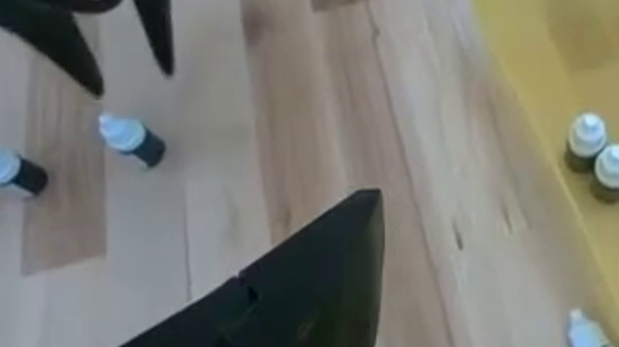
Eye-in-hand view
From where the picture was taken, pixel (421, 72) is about 378 mm away.
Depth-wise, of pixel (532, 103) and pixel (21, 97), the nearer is pixel (532, 103).
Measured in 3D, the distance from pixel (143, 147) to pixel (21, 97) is 103 mm.
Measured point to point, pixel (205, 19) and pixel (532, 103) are 205 mm apart.
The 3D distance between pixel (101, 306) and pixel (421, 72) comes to 205 mm.
